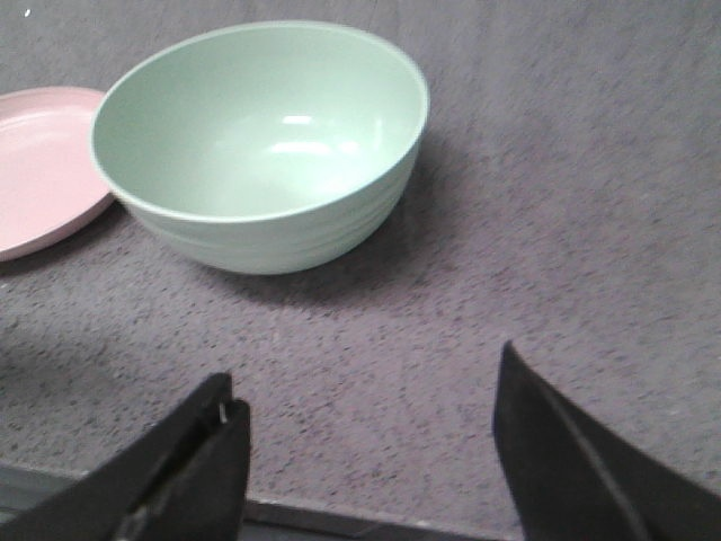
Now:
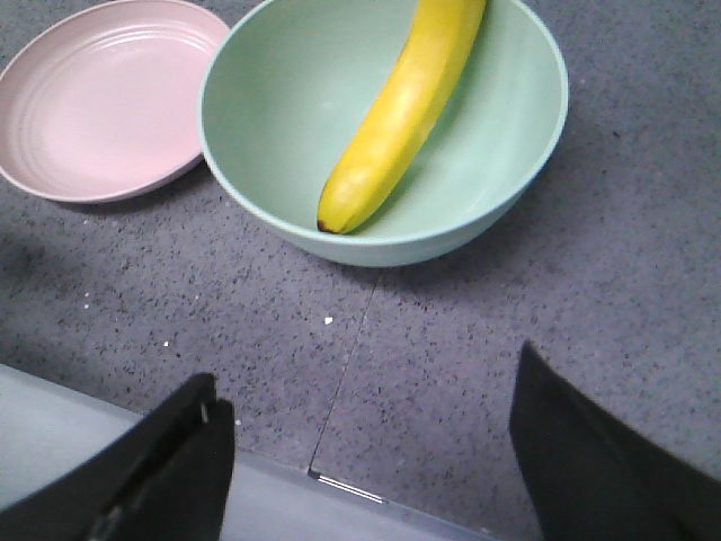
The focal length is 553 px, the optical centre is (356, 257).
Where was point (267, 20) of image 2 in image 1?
[156, 72]
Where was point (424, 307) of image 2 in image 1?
[333, 317]
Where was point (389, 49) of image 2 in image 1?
[275, 102]
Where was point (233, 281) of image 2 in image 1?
[133, 322]
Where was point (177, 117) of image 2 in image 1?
[72, 185]
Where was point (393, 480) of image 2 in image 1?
[319, 488]
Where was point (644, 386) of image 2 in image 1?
[552, 355]
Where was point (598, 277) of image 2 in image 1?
[492, 270]
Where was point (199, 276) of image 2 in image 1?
[97, 323]
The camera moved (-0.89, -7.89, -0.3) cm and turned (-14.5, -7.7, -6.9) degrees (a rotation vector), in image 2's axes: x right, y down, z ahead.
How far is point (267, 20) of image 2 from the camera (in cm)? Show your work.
Match in image 1: (156, 72)
Lens distortion: small
With the camera's turn undone = (156, 72) rotated by (14.5, 7.7, 6.9) degrees = (251, -112)
Shift in y = -112 - 20 = -132 px
Pixels from centre = -112 - 257 = -369 px
Depth = (focal length × move down - pixels from centre × move ahead) / shift = (553 × (-7.89) - (-369) × (-0.3)) / (-132) = (-4363.17 - 110.7) / (-132) = -4473.87 / (-132) = 33.9 cm
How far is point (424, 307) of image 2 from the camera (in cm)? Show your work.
Match in image 1: (333, 317)
Lens distortion: small
With the camera's turn undone = (333, 317) rotated by (14.5, 7.7, 6.9) degrees = (409, 178)
Shift in y = 178 - 307 = -129 px
Pixels from centre = 178 - 257 = -79 px
Depth = (focal length × move down - pixels from centre × move ahead) / shift = (553 × (-7.89) - (-79) × (-0.3)) / (-129) = (-4363.17 - 23.7) / (-129) = -4386.87 / (-129) = 34.0 cm
